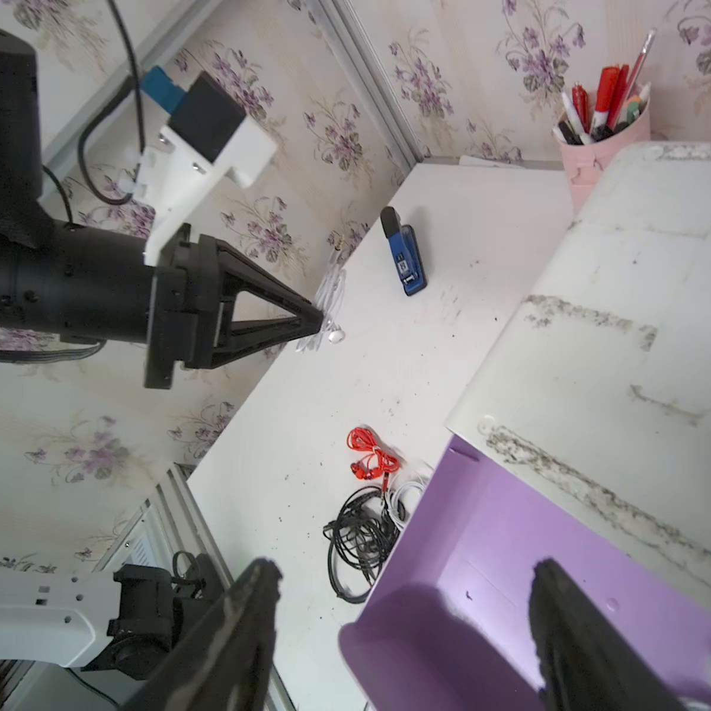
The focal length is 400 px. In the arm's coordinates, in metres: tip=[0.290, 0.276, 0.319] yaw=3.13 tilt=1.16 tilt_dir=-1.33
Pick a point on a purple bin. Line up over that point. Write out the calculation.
Purple bin: pixel (436, 647)
Going straight down, the gripper lands at: (512, 616)
Error right in the picture ~ -0.072 m
Error up in the picture ~ -0.007 m
Picture right, in the arm's axes = (cos(yaw), sin(yaw)) = (cos(3.13), sin(3.13)) = (-1.000, 0.012)
Picture up, in the arm's axes = (-sin(yaw), cos(yaw)) = (-0.012, -1.000)
Move = error right * picture right + error up * picture up = -0.072 * (-1.000, 0.012) + (-0.007) * (-0.012, -1.000) = (0.072, 0.006) m
New position = tip + move = (0.290, 0.276) + (0.072, 0.006) = (0.362, 0.282) m
Length of the move = sqrt(0.072**2 + 0.006**2) = 0.072 m
Lined up before moving (within 0.02 m)? 0.072 >= 0.02, so no
